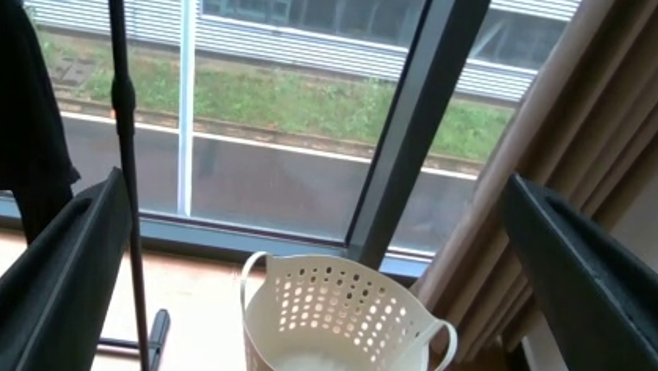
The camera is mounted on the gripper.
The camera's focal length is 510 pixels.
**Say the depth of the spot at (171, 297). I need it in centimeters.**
About 139.0 centimeters.

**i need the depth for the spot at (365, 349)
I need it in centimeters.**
About 130.9 centimeters.

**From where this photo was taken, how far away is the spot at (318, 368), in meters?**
About 1.285 meters.

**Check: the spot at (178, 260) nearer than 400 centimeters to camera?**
Yep.

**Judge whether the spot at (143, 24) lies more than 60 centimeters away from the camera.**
Yep.

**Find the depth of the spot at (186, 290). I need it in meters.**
About 1.422 meters.

